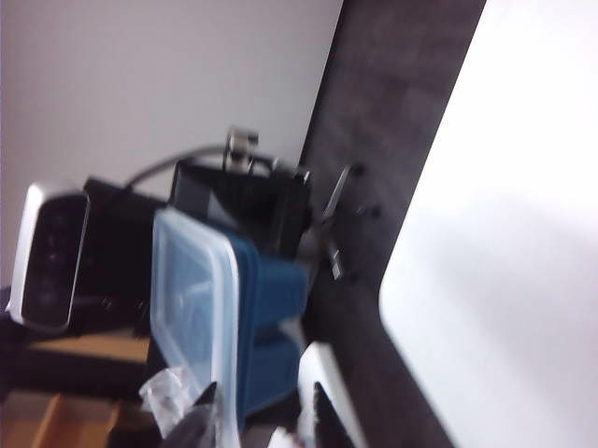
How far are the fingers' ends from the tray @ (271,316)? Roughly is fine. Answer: My estimate: 2 in.
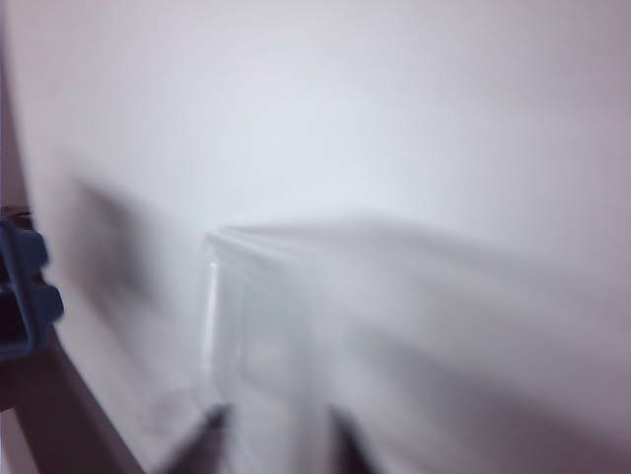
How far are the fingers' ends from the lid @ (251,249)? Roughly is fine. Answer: My estimate: 4 in.
